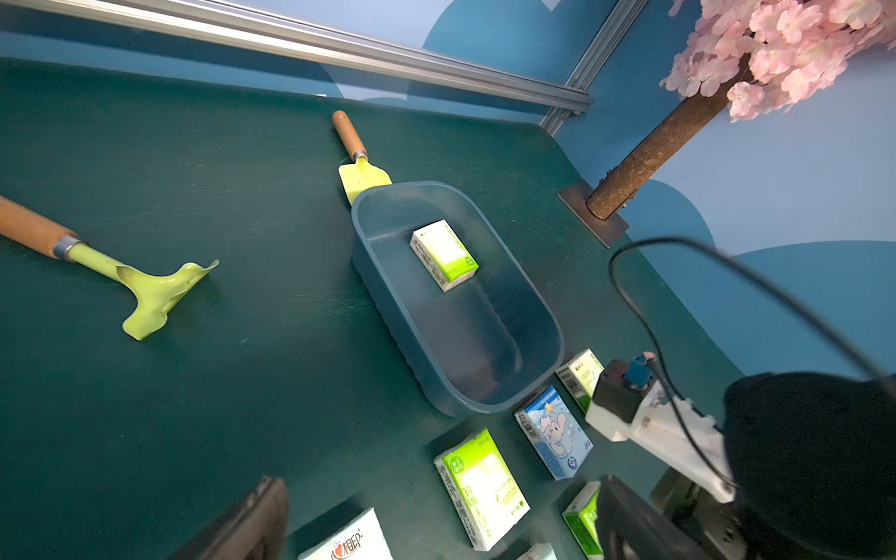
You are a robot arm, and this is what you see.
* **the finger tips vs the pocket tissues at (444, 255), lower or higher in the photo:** lower
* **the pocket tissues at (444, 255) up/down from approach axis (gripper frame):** down 3 cm
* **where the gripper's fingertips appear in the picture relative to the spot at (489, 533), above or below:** above
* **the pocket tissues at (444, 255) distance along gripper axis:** 28 cm
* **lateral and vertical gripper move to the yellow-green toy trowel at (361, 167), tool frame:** left 10 cm and up 5 cm
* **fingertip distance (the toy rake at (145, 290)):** 27 cm
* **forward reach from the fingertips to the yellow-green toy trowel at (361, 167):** 36 cm
